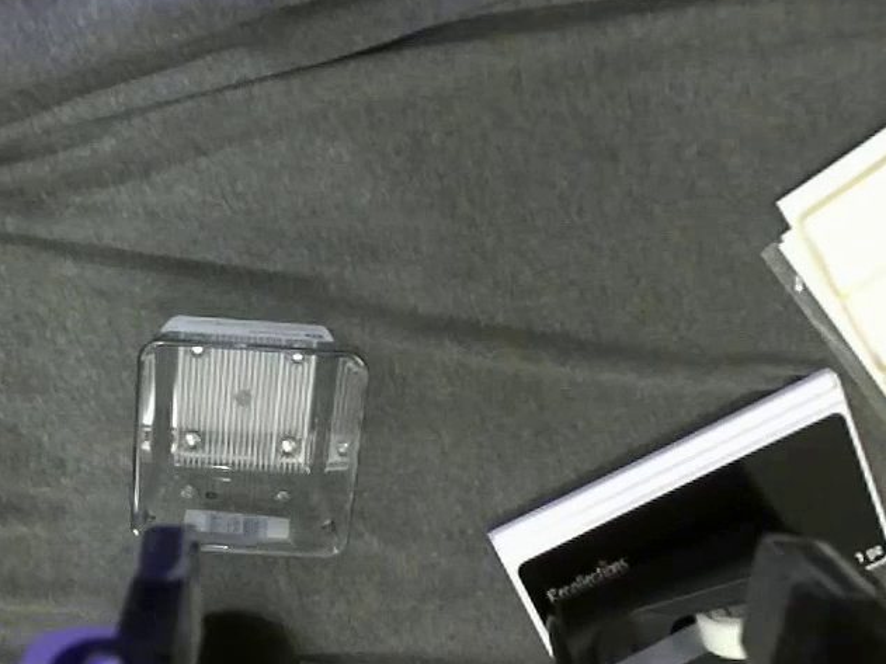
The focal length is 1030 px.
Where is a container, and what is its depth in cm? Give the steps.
Position in the image: (253, 438)
Opposite edges: (239, 554), (256, 321)
Size in pixels = sqrt((256 - 239)**2 + (554 - 321)**2) = 234 px
Physical size ~ 12.7 cm
Distance = focal length * physical size / size in pixels = 1030 * 12.7 / 234 = 55.9 cm
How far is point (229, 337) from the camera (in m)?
0.518
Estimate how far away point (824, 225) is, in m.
0.516
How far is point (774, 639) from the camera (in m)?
0.153
